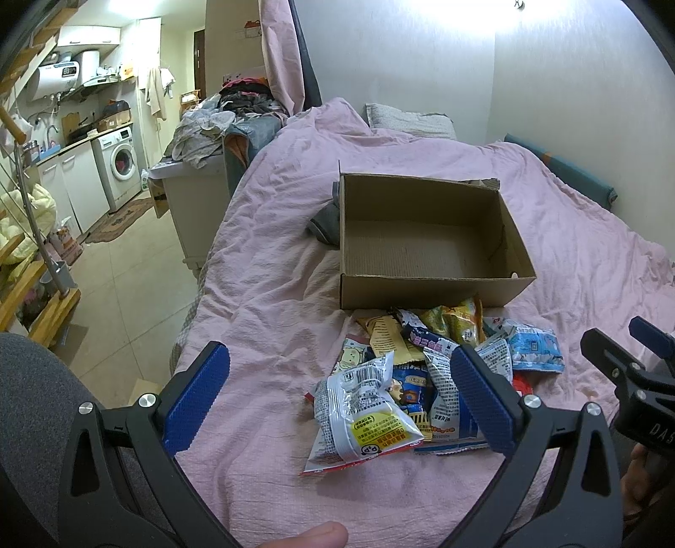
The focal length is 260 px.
* **grey cloth in view:** Yes.
* **viewer distance to the silver packet @ [362, 417] (meters):** 0.17
* **tiled floor visible:** Yes.
* **spatial distance point [458, 422] to point [448, 287] (meters):** 0.17
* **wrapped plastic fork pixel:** Not in the image.
